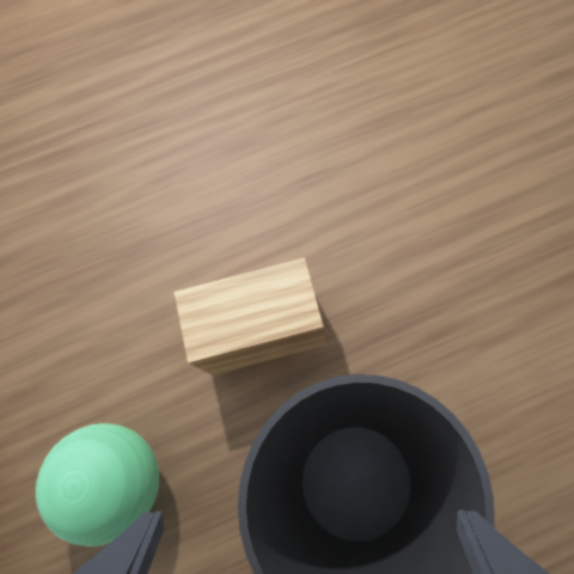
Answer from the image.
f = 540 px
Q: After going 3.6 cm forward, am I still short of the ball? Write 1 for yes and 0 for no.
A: 1
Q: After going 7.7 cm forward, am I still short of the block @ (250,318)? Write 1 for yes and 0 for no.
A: 1
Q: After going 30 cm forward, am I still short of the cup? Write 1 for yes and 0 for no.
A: 0
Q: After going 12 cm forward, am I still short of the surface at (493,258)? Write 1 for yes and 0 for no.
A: 1
